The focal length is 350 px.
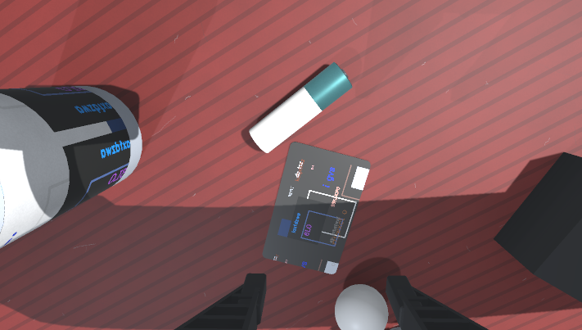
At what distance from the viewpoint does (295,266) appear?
245 millimetres

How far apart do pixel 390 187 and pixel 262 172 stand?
0.09m

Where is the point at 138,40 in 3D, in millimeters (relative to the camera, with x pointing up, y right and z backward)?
(75, -91, -213)

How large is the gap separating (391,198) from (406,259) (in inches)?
1.88

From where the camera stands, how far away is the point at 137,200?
9.42 inches

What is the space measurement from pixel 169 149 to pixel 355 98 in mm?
124

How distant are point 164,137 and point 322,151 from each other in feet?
0.34

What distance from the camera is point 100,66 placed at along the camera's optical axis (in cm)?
21.9

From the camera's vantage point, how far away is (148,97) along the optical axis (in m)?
0.22

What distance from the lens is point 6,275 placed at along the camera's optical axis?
26.0cm

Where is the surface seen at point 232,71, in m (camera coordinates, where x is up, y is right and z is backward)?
(0.057, -0.035, -0.215)

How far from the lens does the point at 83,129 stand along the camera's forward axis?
17.5cm

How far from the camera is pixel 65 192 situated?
16.1 cm

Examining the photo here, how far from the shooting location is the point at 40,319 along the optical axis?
26.8cm
